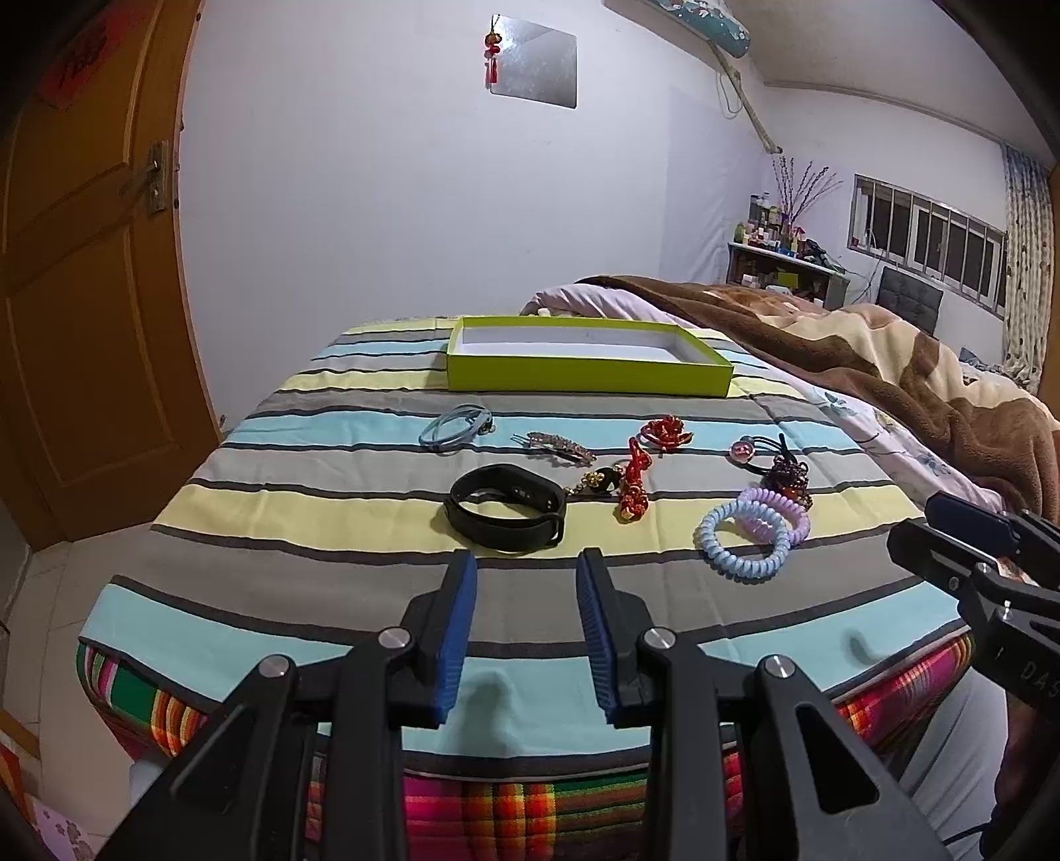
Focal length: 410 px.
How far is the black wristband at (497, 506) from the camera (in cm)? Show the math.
Actual size ~ 6.3 cm
Edge pixels: (444, 502), (565, 512)
Size in pixels = sqrt((565 - 444)**2 + (512 - 502)**2) = 121 px
Distance from the camera = focal length * actual size / size in pixels = 410 * 6.3 / 121 = 21.3 cm
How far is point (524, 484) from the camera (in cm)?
23.1
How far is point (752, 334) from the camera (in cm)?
72.4
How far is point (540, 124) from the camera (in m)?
1.19
